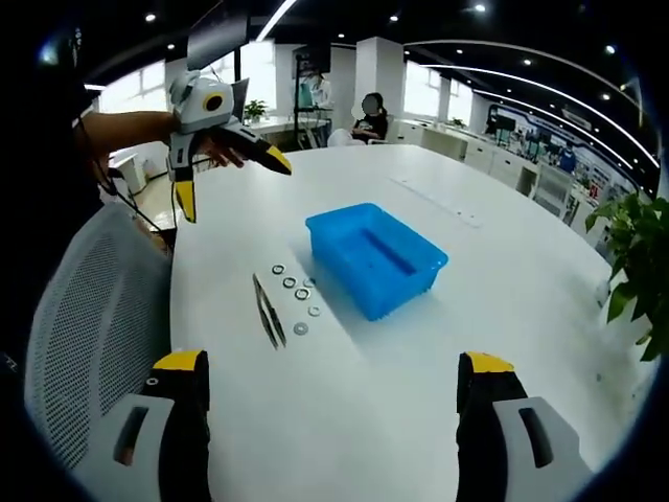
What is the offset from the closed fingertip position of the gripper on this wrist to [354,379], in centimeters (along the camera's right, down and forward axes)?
(1.3, 5.5, 6.3)

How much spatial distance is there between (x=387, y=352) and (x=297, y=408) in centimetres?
10.6

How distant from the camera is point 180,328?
212 mm

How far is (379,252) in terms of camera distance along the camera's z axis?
33.6 centimetres

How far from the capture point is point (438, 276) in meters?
0.30

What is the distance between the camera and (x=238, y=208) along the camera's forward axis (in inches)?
17.57

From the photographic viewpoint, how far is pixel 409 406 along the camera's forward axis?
0.16 meters

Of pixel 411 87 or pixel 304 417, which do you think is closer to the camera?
pixel 304 417

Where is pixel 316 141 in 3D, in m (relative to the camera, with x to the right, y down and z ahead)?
(-0.236, -1.301, 2.268)

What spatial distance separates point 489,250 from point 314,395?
391 millimetres

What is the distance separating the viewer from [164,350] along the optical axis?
21.0cm

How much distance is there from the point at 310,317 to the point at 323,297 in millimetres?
33

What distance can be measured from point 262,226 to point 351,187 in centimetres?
25.5

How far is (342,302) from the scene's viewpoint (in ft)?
0.86

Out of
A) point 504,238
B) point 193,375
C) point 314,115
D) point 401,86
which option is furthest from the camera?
point 401,86

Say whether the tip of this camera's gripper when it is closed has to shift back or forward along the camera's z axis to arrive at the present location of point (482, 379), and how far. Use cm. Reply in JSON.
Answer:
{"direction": "back", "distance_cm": 6.0}

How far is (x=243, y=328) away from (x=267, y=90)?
435.2cm

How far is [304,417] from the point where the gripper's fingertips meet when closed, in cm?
9.1

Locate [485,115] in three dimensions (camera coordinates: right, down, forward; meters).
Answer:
(4.017, -3.815, 4.068)

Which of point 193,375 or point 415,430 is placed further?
point 415,430

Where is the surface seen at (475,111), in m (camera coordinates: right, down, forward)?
(3.684, -3.875, 4.103)

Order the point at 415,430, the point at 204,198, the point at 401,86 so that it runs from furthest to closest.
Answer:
the point at 401,86 > the point at 204,198 > the point at 415,430

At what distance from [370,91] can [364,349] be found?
4600 mm

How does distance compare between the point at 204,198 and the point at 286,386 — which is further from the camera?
the point at 204,198

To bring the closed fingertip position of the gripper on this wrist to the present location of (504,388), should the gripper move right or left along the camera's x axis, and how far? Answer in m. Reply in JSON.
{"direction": "right", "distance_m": 0.060}

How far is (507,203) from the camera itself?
0.56 meters

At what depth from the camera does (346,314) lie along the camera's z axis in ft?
0.82
